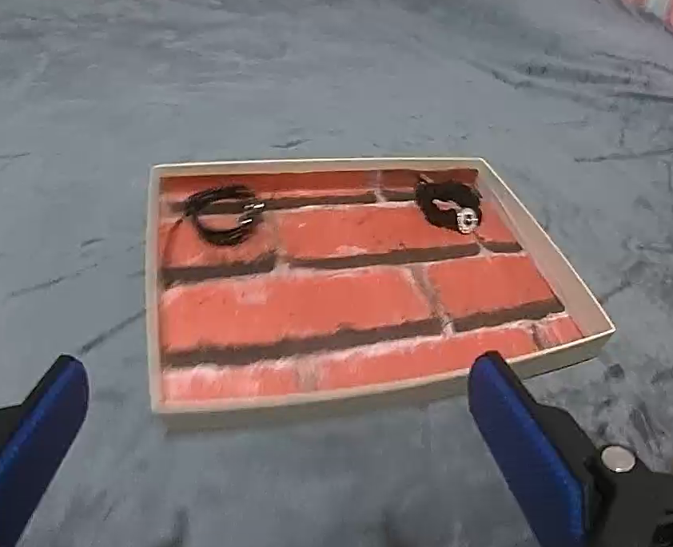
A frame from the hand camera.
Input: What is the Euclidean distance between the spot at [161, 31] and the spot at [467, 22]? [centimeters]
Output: 63.3cm
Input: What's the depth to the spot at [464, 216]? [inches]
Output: 17.8in
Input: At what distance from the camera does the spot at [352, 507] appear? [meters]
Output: 0.256m
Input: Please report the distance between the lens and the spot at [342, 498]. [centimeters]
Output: 25.8cm
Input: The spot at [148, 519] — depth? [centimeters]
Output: 22.8cm
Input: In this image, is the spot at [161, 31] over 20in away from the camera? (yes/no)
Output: yes
